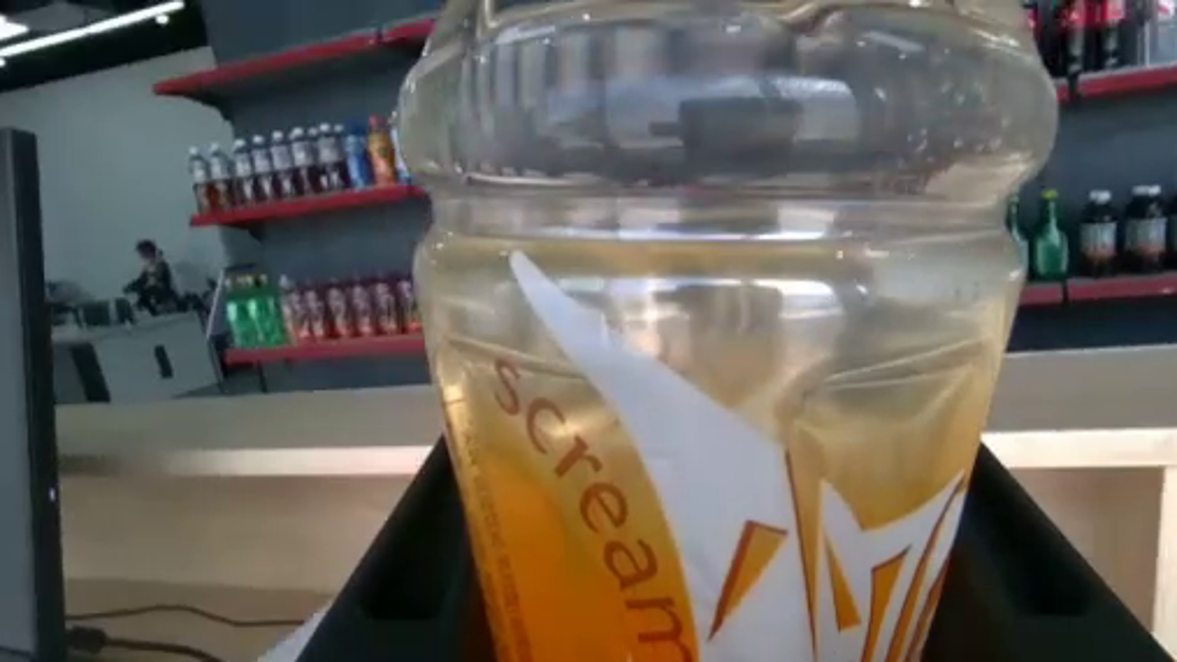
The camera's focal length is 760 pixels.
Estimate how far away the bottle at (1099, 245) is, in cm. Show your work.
True size ≈ 17.5 cm
Edge pixels: (1099, 191), (1099, 277)
Size in the image = 277 − 191 = 86 px
Depth = focal length × true size ÷ size in the image = 760 × 17.5 ÷ 86 = 154.7 cm
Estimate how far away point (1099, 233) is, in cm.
154.5
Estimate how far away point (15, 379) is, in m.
0.366
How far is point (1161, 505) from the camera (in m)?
0.370
